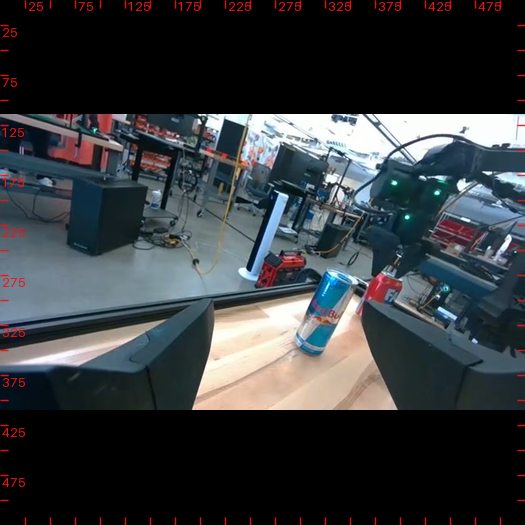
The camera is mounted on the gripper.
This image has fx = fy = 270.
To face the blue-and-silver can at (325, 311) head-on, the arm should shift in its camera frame down.
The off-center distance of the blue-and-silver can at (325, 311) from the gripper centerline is 3 inches to the right.
